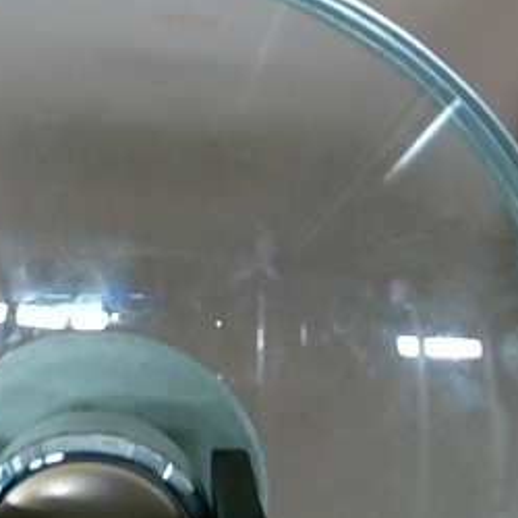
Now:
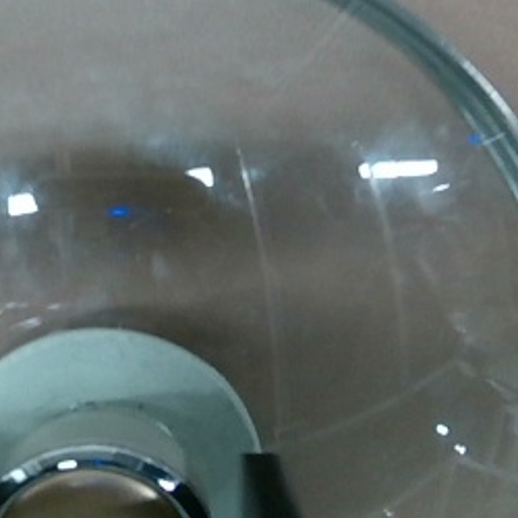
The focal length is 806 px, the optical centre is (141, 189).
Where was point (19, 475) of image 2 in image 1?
moved
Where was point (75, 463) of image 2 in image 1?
moved
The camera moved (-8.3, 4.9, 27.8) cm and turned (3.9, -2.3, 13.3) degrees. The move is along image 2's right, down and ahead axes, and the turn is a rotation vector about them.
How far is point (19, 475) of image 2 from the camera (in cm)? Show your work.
Same point in image 1: it moved, so can't triangulate
Depth by eye ~ 13.9 cm
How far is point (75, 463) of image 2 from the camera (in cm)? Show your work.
Same point in image 1: it moved, so can't triangulate
Depth by eye ~ 13.8 cm
